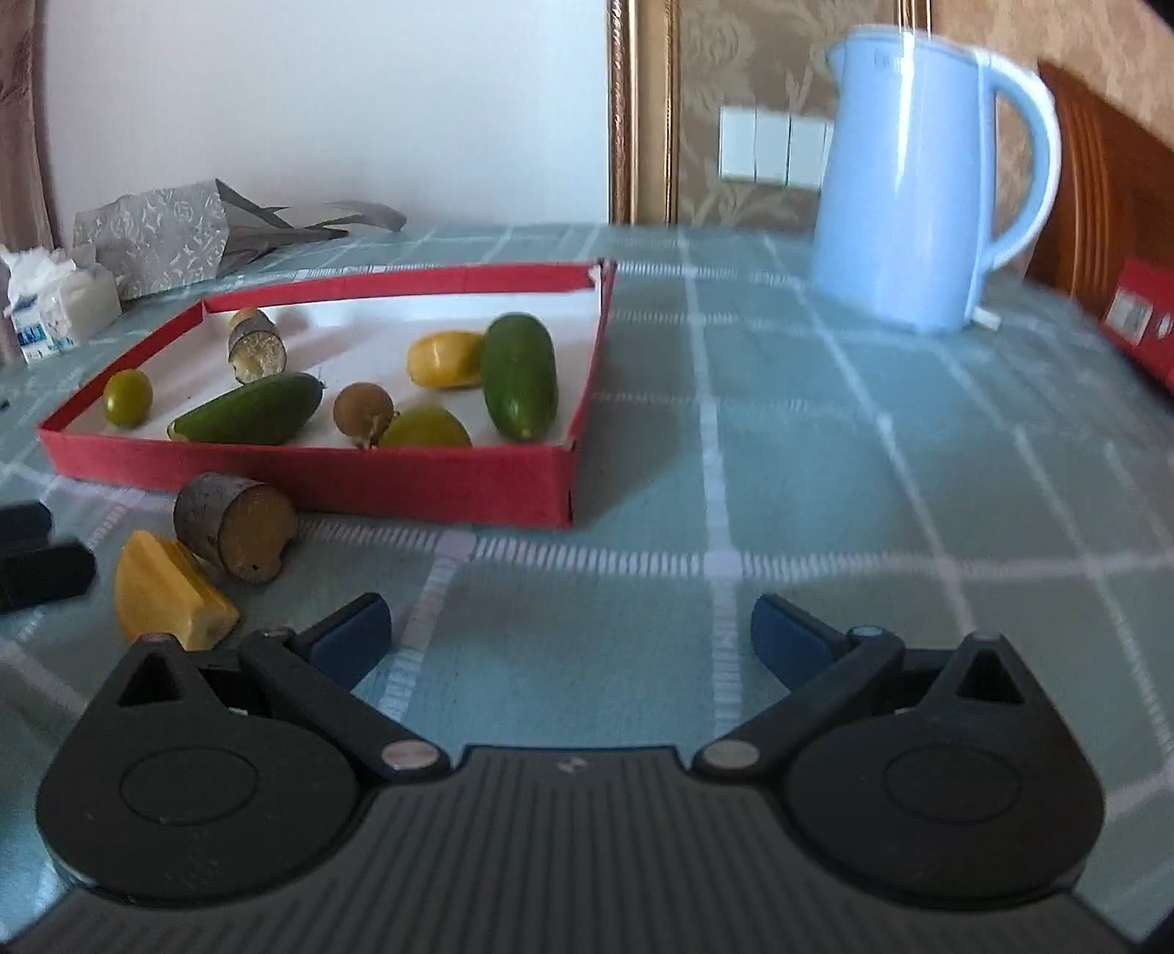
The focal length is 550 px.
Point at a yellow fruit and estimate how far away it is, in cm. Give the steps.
Position in the image: (446, 359)
Edges: (444, 332), (444, 388)
Apparent size = 388 - 332 = 56 px
Actual size ≈ 2.7 cm
Depth = focal length × actual size / apparent size = 550 × 2.7 / 56 = 26.5 cm
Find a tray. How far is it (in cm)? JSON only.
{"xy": [348, 329], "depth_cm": 33.5}
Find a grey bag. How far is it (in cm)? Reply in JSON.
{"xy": [161, 240], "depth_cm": 46.8}
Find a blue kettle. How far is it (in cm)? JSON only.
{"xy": [907, 246], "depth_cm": 32.5}
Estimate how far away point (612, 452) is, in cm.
22.8
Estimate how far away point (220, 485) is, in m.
0.160
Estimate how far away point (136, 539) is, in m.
0.143
